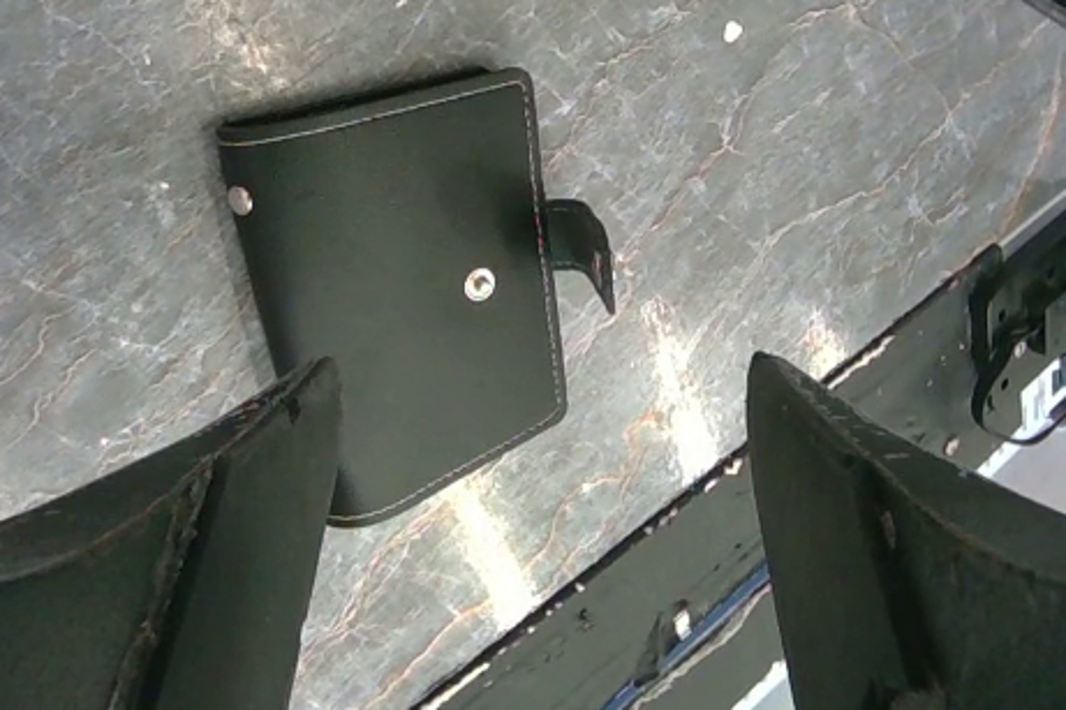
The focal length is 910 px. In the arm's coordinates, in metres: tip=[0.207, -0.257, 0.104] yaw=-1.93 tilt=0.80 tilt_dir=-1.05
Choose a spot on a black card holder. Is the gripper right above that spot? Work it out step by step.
Black card holder: pixel (408, 243)
Spot straight below the gripper: (351, 264)
Error right in the picture ≈ 0.015 m
Error up in the picture ≈ 0.003 m
Picture right, in the arm's axes = (cos(yaw), sin(yaw)) = (cos(-1.93), sin(-1.93)) = (-0.352, -0.936)
Picture up, in the arm's axes = (-sin(yaw), cos(yaw)) = (0.936, -0.352)
Move = error right · picture right + error up · picture up = 0.015 · (-0.352, -0.936) + 0.003 · (0.936, -0.352) = (-0.002, -0.015) m
New position = tip + move = (0.207, -0.257) + (-0.002, -0.015) = (0.205, -0.272) m
Distance to move = √((-0.002)² + (-0.015)²) = 0.015 m
Lined up (within 0.02 m)? 0.015 < 0.02, so yes
